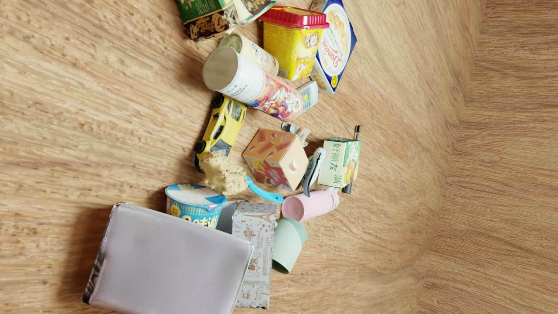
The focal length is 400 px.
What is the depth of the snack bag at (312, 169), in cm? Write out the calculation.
Edge pixels: (321, 147), (303, 194)
Physical span parallel to the image plane ~ 11.5 cm
Span in pixels = sqrt((321 - 303)**2 + (194 - 147)**2) = 50 px
Depth = focal length * physical span / span in pixels = 400 * 11.5 / 50 = 92.0 cm
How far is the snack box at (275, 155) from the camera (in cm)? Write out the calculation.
Edge pixels: (243, 151), (306, 169)
Physical span parallel to the image plane ~ 13.5 cm
Span in pixels = sqrt((306 - 243)**2 + (169 - 151)**2) = 66 px
Depth = focal length * physical span / span in pixels = 400 * 13.5 / 66 = 81.8 cm
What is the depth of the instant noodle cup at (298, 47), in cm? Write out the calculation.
Edge pixels: (292, 7), (292, 80)
Physical span parallel to the image plane ~ 14.5 cm
Span in pixels = 80 - 7 = 73 px
Depth = focal length * physical span / span in pixels = 400 * 14.5 / 73 = 79.5 cm
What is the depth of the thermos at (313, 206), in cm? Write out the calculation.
Edge pixels: (281, 212), (339, 198)
Physical span parallel to the image plane ~ 15.1 cm
Span in pixels = sqrt((339 - 281)**2 + (212 - 198)**2) = 60 px
Depth = focal length * physical span / span in pixels = 400 * 15.1 / 60 = 100.7 cm
